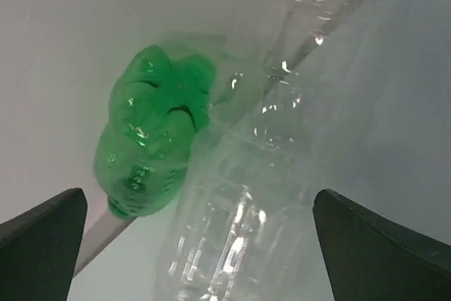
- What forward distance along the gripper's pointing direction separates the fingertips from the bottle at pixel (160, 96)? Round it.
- 6 centimetres
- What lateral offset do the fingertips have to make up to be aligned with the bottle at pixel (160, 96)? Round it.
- left by 2 centimetres
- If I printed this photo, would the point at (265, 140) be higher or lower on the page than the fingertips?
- higher
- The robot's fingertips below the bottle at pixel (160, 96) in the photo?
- yes
